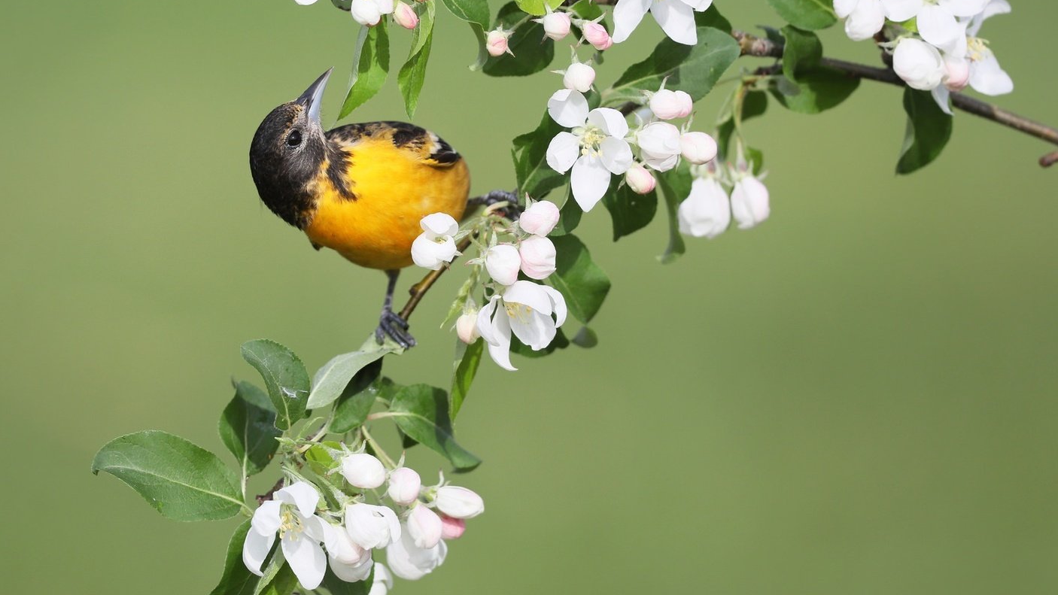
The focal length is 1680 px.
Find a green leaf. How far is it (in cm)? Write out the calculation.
Position in the image: (174, 476)
Edge pixels: (104, 447), (243, 505)
Size in pixels = sqrt((243 - 104)^2 + (505 - 447)^2) = 151 px
Actual size: about 4.3 cm
Distance = focal length * actual size / size in pixels = 1680 * 4.3 / 151 = 47.8 cm
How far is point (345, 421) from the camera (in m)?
0.50
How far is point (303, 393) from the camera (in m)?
0.50
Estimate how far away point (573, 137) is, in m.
0.47
